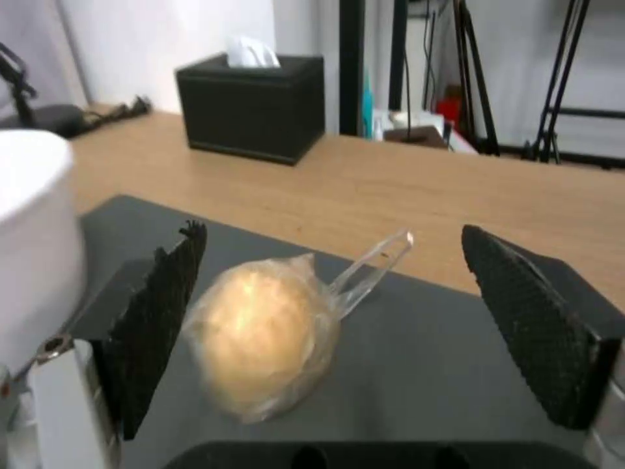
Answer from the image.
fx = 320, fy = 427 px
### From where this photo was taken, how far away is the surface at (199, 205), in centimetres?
It's roughly 39.3cm from the lens.

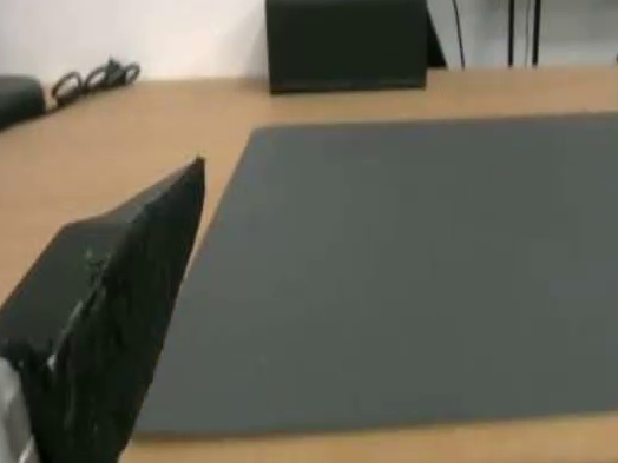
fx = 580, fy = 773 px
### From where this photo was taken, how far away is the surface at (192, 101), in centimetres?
It's roughly 73.4cm from the lens.

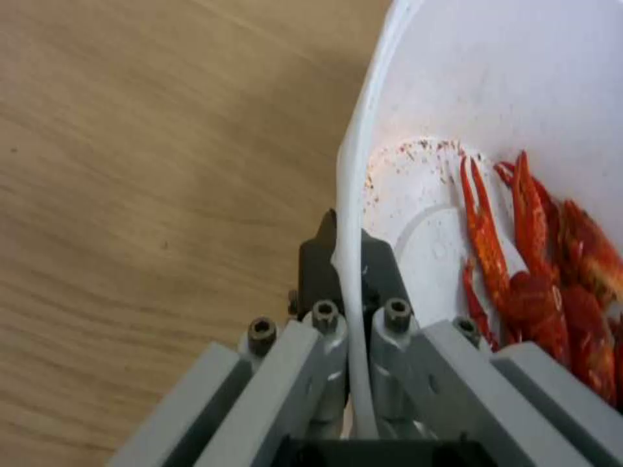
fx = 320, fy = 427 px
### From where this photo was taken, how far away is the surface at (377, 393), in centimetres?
It's roughly 10.4cm from the lens.

